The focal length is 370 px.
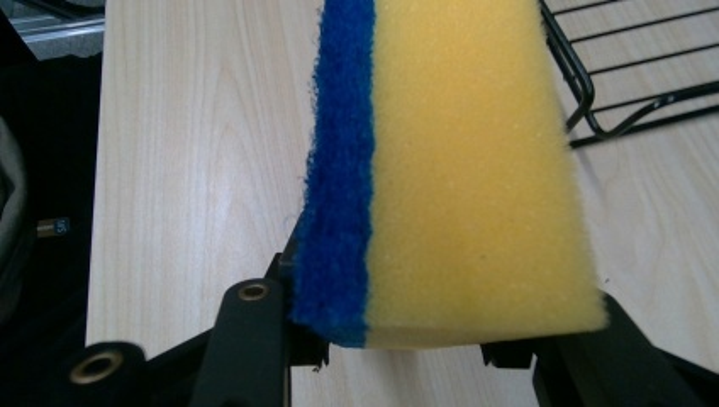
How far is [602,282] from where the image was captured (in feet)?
0.519

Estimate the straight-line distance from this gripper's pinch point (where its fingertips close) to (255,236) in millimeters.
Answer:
83

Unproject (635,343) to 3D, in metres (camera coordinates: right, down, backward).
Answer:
(0.047, 0.024, -0.062)

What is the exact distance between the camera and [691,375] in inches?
2.41

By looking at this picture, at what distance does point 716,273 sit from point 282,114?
21.2 cm

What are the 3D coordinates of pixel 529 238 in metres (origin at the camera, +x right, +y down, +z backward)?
(0.028, 0.006, -0.061)

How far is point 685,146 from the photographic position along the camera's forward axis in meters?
0.180

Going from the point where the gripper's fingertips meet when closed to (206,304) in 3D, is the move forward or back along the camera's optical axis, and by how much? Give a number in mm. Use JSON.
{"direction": "forward", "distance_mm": 49}

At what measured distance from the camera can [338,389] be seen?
0.484 feet

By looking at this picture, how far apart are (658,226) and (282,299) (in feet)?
0.581

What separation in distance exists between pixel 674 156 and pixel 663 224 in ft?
0.123

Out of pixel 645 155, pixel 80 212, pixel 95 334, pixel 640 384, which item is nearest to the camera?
pixel 640 384

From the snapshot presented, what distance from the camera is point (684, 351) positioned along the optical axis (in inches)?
5.80

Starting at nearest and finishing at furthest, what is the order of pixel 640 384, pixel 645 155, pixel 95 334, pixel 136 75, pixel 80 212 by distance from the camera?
pixel 640 384 < pixel 95 334 < pixel 645 155 < pixel 136 75 < pixel 80 212

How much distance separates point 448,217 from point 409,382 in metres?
0.111

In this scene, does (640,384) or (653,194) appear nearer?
(640,384)

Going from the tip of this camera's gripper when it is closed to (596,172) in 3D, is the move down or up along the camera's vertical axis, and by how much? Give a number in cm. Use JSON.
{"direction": "up", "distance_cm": 2.1}

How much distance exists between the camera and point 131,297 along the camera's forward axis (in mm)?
163

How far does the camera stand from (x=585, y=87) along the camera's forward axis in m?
0.143

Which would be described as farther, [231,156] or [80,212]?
[80,212]

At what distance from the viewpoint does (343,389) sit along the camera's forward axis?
5.80 inches

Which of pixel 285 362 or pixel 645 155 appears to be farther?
pixel 645 155

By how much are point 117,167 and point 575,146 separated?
231 mm

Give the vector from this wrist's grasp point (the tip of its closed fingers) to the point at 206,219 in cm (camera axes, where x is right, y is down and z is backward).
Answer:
(-8.2, 0.1, -6.3)

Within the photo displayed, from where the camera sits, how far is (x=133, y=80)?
207 mm

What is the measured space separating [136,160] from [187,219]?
0.046 metres

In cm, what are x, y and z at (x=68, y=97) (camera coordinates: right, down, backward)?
(-25.3, -9.2, -31.9)
